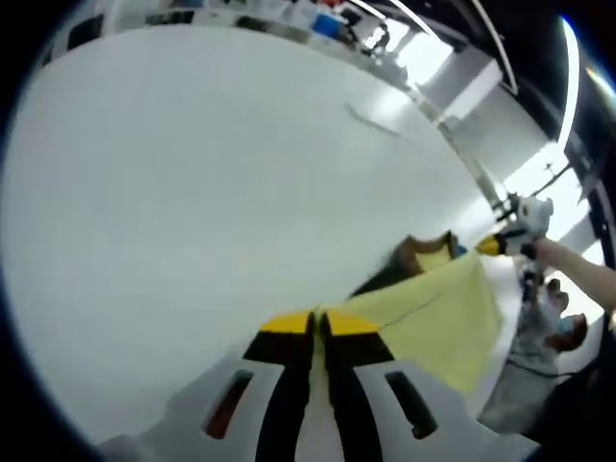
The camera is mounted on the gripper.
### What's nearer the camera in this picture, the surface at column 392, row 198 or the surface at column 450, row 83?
The surface at column 392, row 198 is closest.

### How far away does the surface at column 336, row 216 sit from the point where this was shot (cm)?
Roughly 18.5 centimetres from the viewpoint.

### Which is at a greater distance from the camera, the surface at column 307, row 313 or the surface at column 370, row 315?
It's the surface at column 370, row 315.

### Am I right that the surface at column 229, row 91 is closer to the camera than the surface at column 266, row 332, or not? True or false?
False.

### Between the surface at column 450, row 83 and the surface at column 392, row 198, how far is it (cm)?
Around 464.2 centimetres, point to point.

